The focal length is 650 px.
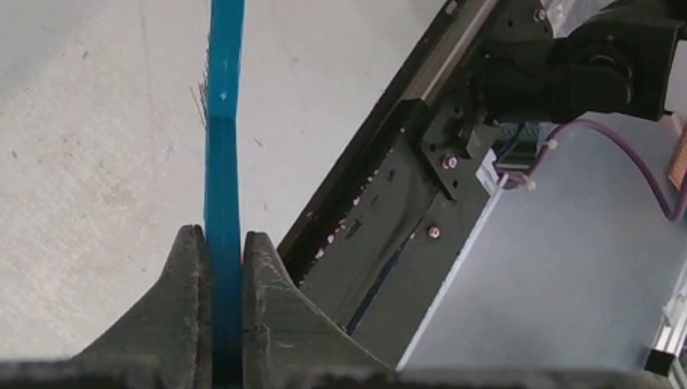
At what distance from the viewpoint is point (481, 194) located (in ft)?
1.802

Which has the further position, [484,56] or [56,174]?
[484,56]

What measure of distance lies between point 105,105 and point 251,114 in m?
0.095

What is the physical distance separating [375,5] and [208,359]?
403 mm

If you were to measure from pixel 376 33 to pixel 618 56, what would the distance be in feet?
0.509

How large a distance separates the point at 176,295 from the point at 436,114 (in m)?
0.411

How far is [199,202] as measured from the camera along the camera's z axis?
362 mm

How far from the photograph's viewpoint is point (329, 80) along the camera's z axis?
1.396ft

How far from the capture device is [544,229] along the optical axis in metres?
0.628

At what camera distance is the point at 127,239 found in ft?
1.083

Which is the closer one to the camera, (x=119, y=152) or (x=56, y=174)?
(x=56, y=174)

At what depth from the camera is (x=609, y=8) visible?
466 mm

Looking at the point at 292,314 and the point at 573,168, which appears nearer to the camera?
the point at 292,314

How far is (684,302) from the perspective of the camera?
88.3cm

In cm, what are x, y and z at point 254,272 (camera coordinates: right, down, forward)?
(-1.5, 1.3, 11.0)

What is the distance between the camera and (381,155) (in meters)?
0.466

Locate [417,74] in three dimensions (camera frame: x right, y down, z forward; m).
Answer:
(0.054, -0.092, 0.502)
